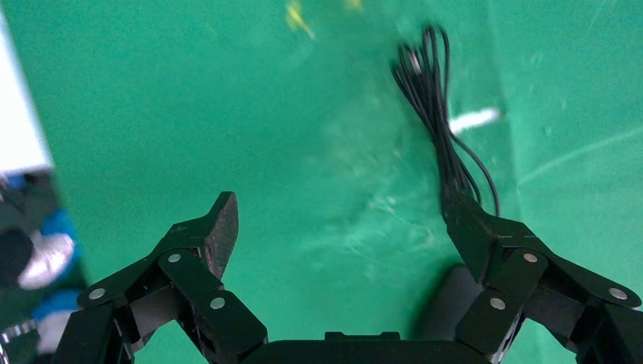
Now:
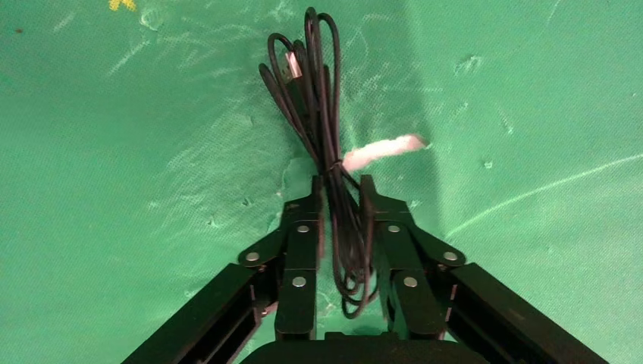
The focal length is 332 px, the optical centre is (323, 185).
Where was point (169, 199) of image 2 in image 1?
[321, 156]
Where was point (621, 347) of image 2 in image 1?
out of view
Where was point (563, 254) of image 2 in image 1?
[606, 199]
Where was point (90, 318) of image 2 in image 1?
[260, 245]
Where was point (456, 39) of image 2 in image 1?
[523, 40]
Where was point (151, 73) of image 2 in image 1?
[314, 68]
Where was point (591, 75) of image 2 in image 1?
[624, 63]
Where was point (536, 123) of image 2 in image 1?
[583, 99]
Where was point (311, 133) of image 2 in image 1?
[422, 108]
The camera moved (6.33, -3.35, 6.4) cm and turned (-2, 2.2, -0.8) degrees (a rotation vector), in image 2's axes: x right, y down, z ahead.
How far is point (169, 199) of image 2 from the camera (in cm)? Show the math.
Match in image 1: (321, 156)
Lens distortion: small
Corrected for the turn = (321, 156) rotated by (2, -2.2, 0.8) degrees = (309, 144)
Disparity in x = 309 − 169 = 140 px
Pixels from centre = 309 − 323 = -14 px
Depth = (focal length × move right − pixels from centre × move ahead) / disparity = (332 × 6.33 − (-14) × 6.4) / 140 = (2101.56 − (-89.6)) / 140 = 2191.16 / 140 = 15.7 cm
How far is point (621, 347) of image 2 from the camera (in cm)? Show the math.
Match in image 1: out of view, so can't triangulate
Depth ≈ 19.8 cm
